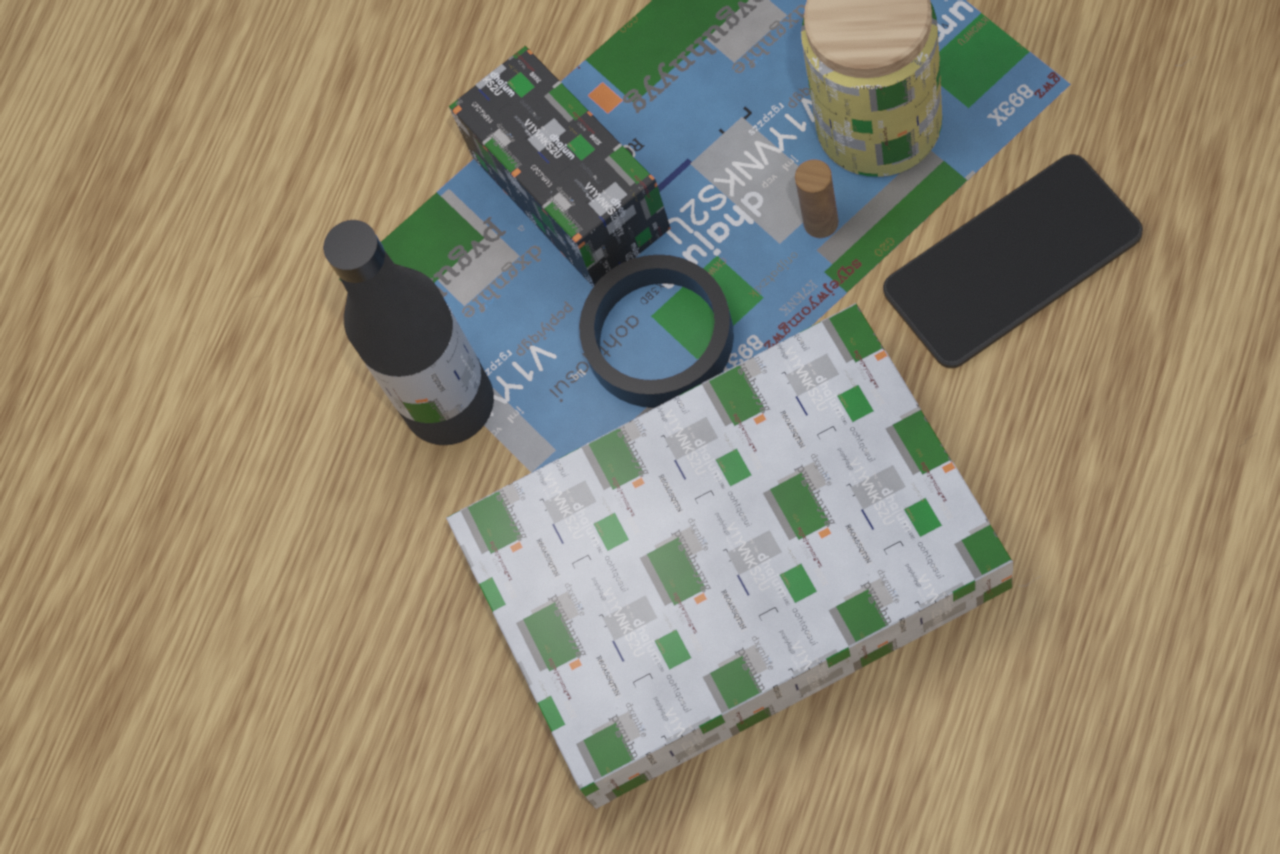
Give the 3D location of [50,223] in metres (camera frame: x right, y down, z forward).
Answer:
(-0.400, -0.138, 1.507)

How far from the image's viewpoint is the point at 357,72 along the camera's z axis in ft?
4.96

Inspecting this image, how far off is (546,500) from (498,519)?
1.21 inches

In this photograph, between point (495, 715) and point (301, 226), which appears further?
point (301, 226)

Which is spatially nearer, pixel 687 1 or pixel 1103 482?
pixel 1103 482

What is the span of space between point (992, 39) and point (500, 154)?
33.3cm

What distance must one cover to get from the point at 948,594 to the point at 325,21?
1.987 ft

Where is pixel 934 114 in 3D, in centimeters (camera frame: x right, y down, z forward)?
(18.4, -19.5, 138.7)

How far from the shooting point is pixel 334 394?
142.8cm

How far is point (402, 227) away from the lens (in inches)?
57.63

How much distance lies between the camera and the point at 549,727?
1272mm

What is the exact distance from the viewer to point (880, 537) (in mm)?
1282

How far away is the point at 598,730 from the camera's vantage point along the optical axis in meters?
1.27

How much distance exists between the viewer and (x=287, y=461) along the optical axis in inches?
55.76

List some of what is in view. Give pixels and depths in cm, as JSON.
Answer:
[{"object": "jar", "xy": [874, 81], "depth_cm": 131.2}]

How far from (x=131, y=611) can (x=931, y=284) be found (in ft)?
1.78

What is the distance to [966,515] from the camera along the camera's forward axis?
50.34 inches

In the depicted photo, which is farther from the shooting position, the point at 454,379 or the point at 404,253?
the point at 404,253
